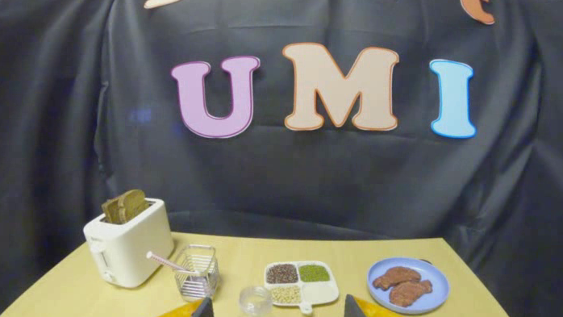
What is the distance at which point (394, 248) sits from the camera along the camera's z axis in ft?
2.152

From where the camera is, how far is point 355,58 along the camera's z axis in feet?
2.455

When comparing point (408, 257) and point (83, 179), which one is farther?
point (83, 179)

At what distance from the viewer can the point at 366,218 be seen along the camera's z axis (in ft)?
2.715

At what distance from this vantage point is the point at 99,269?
428mm

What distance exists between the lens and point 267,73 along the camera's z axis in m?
0.775

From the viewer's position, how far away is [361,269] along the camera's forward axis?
56.0 cm

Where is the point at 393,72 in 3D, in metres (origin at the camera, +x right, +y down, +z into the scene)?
(0.347, -0.329, 0.752)

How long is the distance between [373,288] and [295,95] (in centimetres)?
63.0

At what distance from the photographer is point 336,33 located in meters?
0.736

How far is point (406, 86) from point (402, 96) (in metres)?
0.040

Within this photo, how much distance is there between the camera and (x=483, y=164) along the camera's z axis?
29.94 inches

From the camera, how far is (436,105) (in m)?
0.757

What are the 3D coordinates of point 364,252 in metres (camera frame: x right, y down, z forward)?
(0.226, 0.281, 0.641)

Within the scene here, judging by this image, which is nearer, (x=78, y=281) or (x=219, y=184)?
(x=78, y=281)

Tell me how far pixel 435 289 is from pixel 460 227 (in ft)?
1.580

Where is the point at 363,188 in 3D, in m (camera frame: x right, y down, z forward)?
(0.263, 0.104, 0.815)

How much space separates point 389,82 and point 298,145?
0.372 metres

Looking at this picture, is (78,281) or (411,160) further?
(411,160)

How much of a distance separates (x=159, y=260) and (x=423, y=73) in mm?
926

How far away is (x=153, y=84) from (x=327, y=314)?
91.0cm
